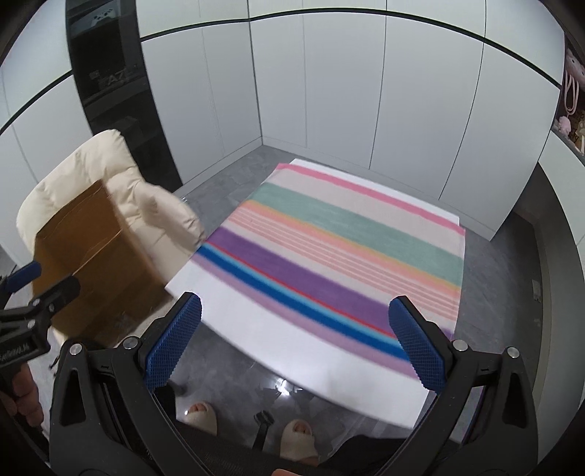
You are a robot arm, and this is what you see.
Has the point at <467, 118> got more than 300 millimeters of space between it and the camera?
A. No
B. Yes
B. Yes
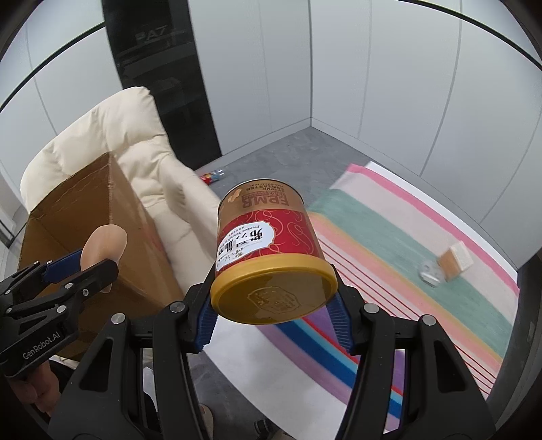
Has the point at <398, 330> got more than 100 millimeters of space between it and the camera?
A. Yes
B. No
B. No
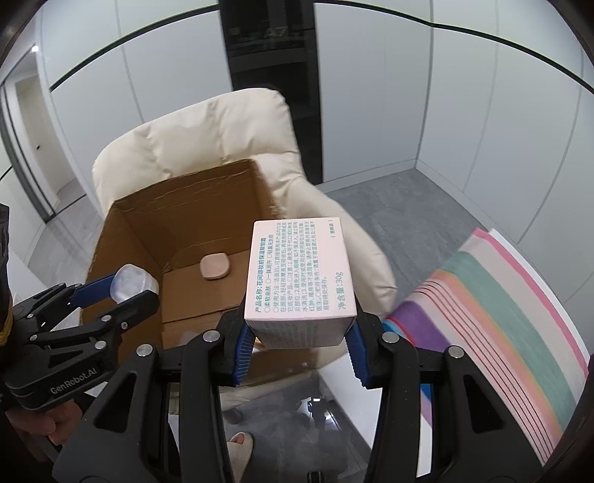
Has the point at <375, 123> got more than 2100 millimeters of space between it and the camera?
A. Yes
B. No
B. No
